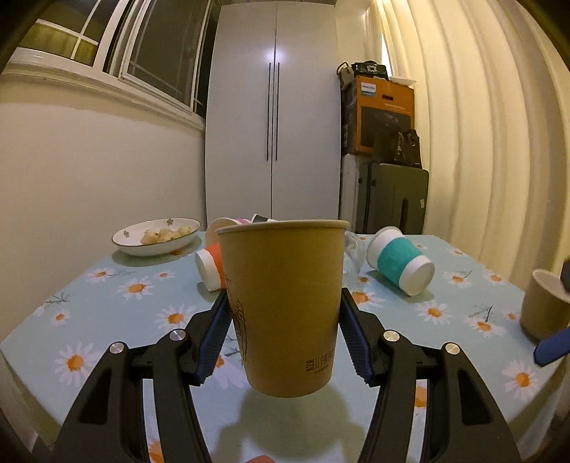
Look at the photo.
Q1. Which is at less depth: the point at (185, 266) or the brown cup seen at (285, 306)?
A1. I'd say the brown cup seen at (285, 306).

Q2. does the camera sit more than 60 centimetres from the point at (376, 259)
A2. no

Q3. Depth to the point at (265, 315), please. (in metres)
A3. It's roughly 0.087 metres from the lens.

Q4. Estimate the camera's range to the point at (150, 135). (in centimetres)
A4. It's roughly 81.9 centimetres from the lens.

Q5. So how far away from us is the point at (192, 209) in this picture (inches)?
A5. Its depth is about 56.7 inches.

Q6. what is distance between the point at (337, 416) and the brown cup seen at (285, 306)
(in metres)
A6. 0.108 metres

